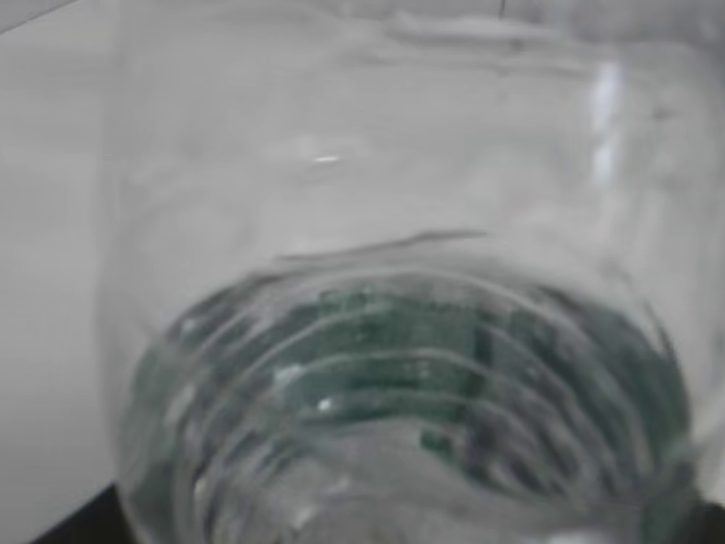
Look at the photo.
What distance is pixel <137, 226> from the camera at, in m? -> 0.301
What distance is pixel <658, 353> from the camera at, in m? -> 0.248
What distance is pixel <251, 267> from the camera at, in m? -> 0.278
